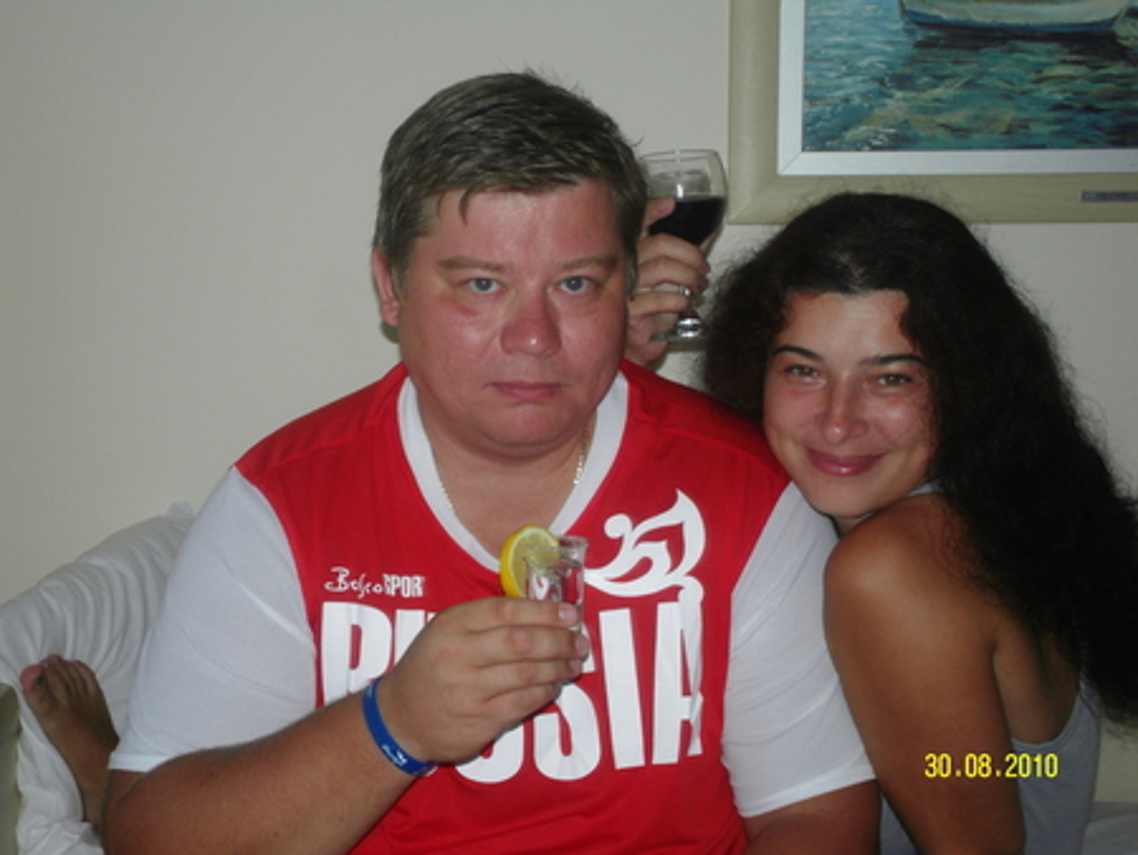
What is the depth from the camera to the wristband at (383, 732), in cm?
173.0
